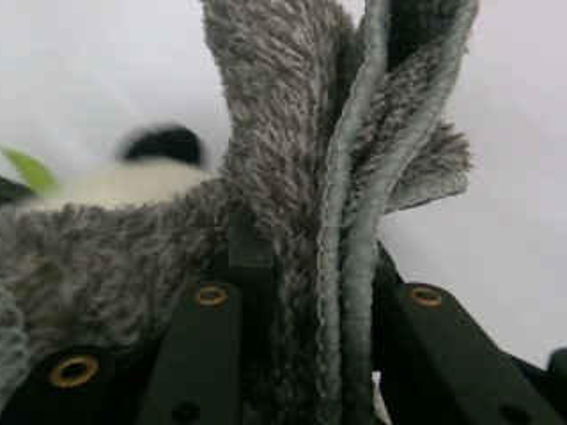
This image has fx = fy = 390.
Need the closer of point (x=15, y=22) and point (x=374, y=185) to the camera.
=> Point (x=374, y=185) sits closer.
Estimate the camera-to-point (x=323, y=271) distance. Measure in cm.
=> Maybe 7.5 cm.
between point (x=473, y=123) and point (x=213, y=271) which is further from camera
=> I think point (x=473, y=123).
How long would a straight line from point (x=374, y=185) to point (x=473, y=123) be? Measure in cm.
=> Looks like 14.7 cm.
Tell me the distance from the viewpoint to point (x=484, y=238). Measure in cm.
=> 18.6 cm, roughly.
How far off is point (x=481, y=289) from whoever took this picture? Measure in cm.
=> The camera is 18.2 cm from point (x=481, y=289).
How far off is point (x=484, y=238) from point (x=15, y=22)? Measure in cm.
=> Straight line: 30.5 cm.
